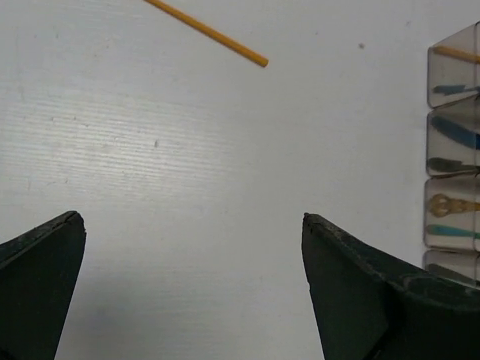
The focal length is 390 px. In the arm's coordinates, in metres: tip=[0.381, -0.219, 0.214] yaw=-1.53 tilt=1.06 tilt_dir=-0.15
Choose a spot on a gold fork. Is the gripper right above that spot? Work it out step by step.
Gold fork: pixel (478, 205)
Going straight down, the gripper lands at: (128, 228)
Error right in the image ≈ 0.390 m
Error up in the image ≈ 0.026 m
Image right, in the arm's axes = (cos(yaw), sin(yaw)) = (cos(-1.53), sin(-1.53)) = (0.041, -0.999)
Image up, in the arm's axes = (-sin(yaw), cos(yaw)) = (0.999, 0.041)
Move = error right × image right + error up × image up = 0.390 × (0.041, -0.999) + 0.026 × (0.999, 0.041) = (0.042, -0.389) m
New position = tip + move = (0.381, -0.219) + (0.042, -0.389) = (0.423, -0.608) m
Length of the move = √(0.042² + (-0.389)²) = 0.391 m
Lined up (within 0.02 m)? 0.391 ≥ 0.02, so no
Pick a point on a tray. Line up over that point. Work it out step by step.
Tray: pixel (453, 45)
Going straight down, the gripper lands at: (128, 228)
Error right in the image ≈ 0.333 m
Error up in the image ≈ 0.195 m
Image right, in the arm's axes = (cos(yaw), sin(yaw)) = (cos(-1.53), sin(-1.53)) = (0.041, -0.999)
Image up, in the arm's axes = (-sin(yaw), cos(yaw)) = (0.999, 0.041)
Move = error right × image right + error up × image up = 0.333 × (0.041, -0.999) + 0.195 × (0.999, 0.041) = (0.208, -0.325) m
New position = tip + move = (0.381, -0.219) + (0.208, -0.325) = (0.589, -0.544) m
Length of the move = √(0.208² + (-0.325)²) = 0.386 m
Lined up before moving (within 0.02 m)? 0.386 ≥ 0.02, so no
